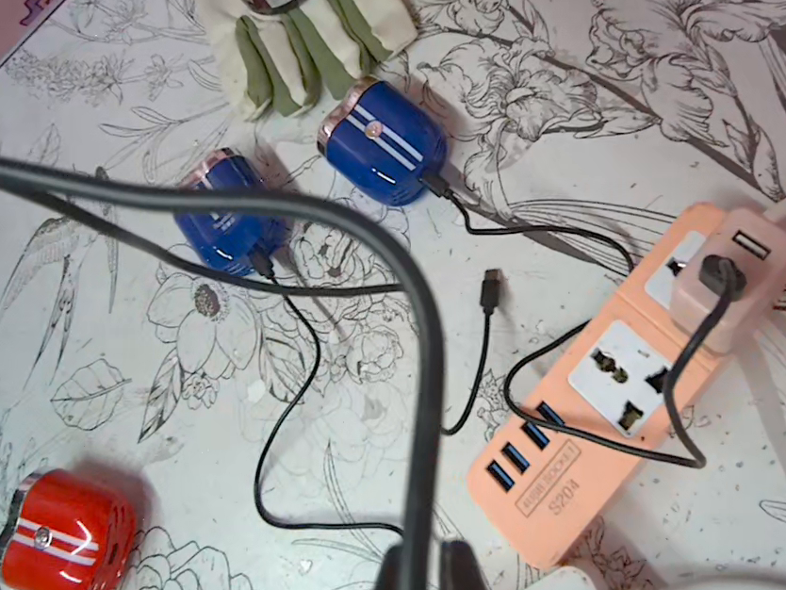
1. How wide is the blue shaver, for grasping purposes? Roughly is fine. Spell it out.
Seven centimetres
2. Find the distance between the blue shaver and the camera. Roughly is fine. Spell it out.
Thirty-five centimetres
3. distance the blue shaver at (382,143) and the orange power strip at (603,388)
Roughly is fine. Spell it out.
Sixteen centimetres
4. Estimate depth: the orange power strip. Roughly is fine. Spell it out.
Twenty-seven centimetres
